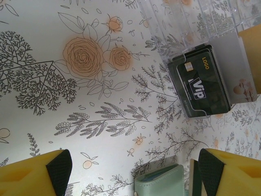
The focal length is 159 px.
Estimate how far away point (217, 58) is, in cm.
19.8
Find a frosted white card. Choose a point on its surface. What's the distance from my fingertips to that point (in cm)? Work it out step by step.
Where the fingertips would meet: at (134, 156), depth ≈ 9.4 cm
Frosted white card: at (241, 83), depth ≈ 20.3 cm
Ahead = object depth − fingertip depth = 20.3 − 9.4 = 10.9 cm
Right of the fingertips ≈ 13.9 cm
Down from the fingertips ≈ -5.3 cm
Distance = √(ahead² + right² + down²) = √(10.9² + 13.9² + (-5.3)²) = 18.4 cm
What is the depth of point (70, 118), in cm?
14.6
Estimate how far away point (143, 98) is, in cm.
19.6
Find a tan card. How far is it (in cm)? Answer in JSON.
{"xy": [249, 49], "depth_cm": 19.1}
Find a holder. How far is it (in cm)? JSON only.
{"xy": [161, 183], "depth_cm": 18.1}
